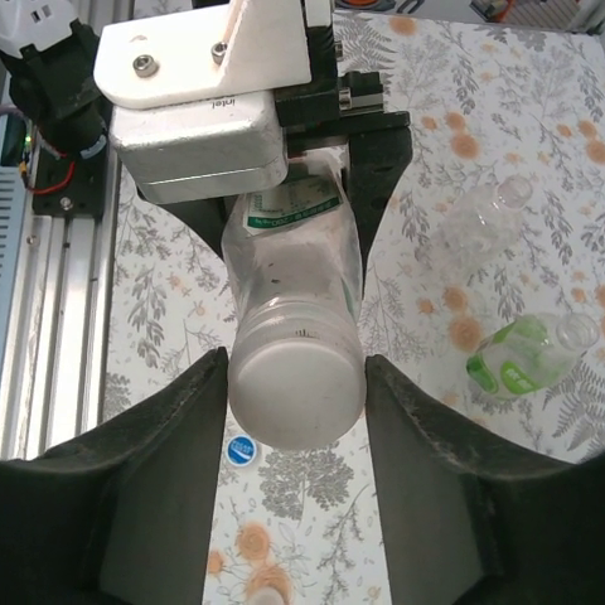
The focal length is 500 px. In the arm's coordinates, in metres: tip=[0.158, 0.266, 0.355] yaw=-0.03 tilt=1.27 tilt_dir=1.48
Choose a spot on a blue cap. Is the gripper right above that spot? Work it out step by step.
Blue cap: pixel (242, 449)
Spot straight below the gripper: (295, 364)
Offset right in the picture ≈ 0.008 m (as if seen from straight overhead; perspective puts the point's pixel left of the landing spot)
Offset up in the picture ≈ 0.010 m (as if seen from straight overhead; perspective puts the point's pixel below the landing spot)
Picture right, in the arm's axes = (cos(yaw), sin(yaw)) = (cos(-0.03), sin(-0.03)) = (1.000, -0.030)
Picture up, in the arm's axes = (-sin(yaw), cos(yaw)) = (0.030, 1.000)
Move = offset right × picture right + offset up × picture up = 0.008 × (1.000, -0.030) + 0.010 × (0.030, 1.000) = (0.008, 0.010) m
Target = tip + move = (0.158, 0.266) + (0.008, 0.010) = (0.166, 0.276) m
Distance to move = √(0.008² + 0.010²) = 0.013 m
Lined up (within 0.02 m)? 0.013 < 0.02, so yes
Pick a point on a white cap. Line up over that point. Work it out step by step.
White cap: pixel (296, 395)
Spot straight below the gripper: (295, 364)
Offset right in the picture ≈ -0.001 m
Offset up in the picture ≈ -0.011 m
Picture right, in the arm's axes = (cos(yaw), sin(yaw)) = (cos(-0.03), sin(-0.03)) = (1.000, -0.030)
Picture up, in the arm's axes = (-sin(yaw), cos(yaw)) = (0.030, 1.000)
Move = offset right × picture right + offset up × picture up = -0.001 × (1.000, -0.030) + (-0.011) × (0.030, 1.000) = (-0.001, -0.011) m
Target = tip + move = (0.158, 0.266) + (-0.001, -0.011) = (0.157, 0.255) m
Distance to move = √((-0.001)² + (-0.011)²) = 0.011 m
Already lined up (within 0.02 m)? 0.011 < 0.02, so yes
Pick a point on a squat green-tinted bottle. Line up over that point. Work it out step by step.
Squat green-tinted bottle: pixel (519, 357)
Spot straight below the gripper: (295, 364)
Offset right in the picture ≈ 0.238 m
Offset up in the picture ≈ 0.082 m
Picture right, in the arm's axes = (cos(yaw), sin(yaw)) = (cos(-0.03), sin(-0.03)) = (1.000, -0.030)
Picture up, in the arm's axes = (-sin(yaw), cos(yaw)) = (0.030, 1.000)
Move = offset right × picture right + offset up × picture up = 0.238 × (1.000, -0.030) + 0.082 × (0.030, 1.000) = (0.240, 0.075) m
Target = tip + move = (0.158, 0.266) + (0.240, 0.075) = (0.398, 0.341) m
Distance to move = √(0.240² + 0.075²) = 0.251 m
Already lined up (within 0.02 m)? 0.251 ≥ 0.02, so no
